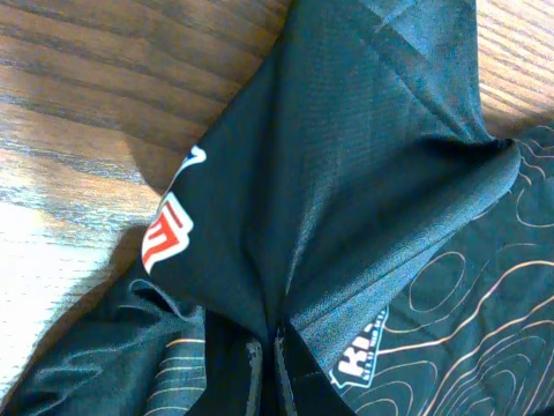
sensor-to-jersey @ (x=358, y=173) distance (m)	0.171
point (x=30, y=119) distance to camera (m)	0.121
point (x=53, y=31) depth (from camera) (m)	0.119
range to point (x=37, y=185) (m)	0.126
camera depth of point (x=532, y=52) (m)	0.220
